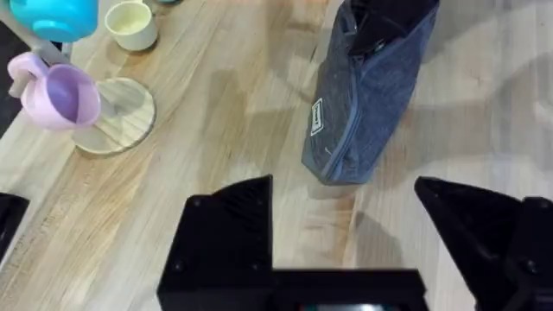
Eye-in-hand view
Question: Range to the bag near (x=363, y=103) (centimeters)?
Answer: About 28.7 centimeters

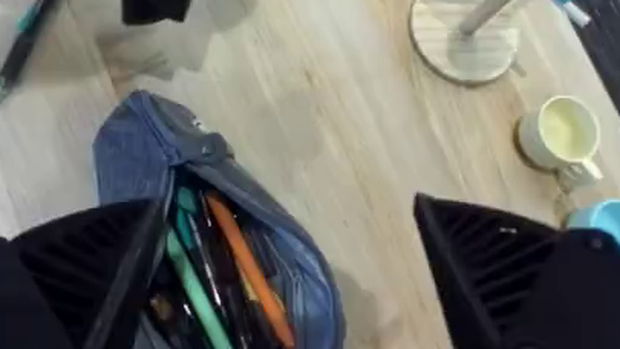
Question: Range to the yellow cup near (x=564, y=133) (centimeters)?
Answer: About 47.6 centimeters

